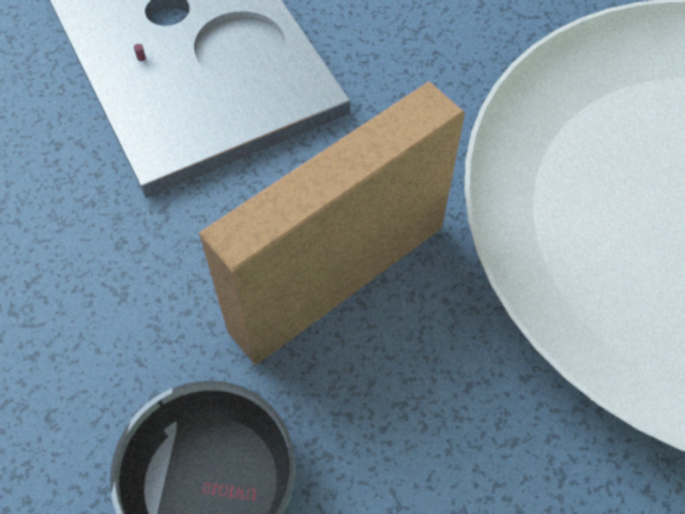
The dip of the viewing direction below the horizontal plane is 60°.
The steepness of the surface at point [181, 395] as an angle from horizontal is 85°.
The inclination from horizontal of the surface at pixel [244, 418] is 55°.
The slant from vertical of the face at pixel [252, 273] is 0°.
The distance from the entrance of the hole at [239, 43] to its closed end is 0.5 centimetres.
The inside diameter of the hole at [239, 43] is 4.2 centimetres.
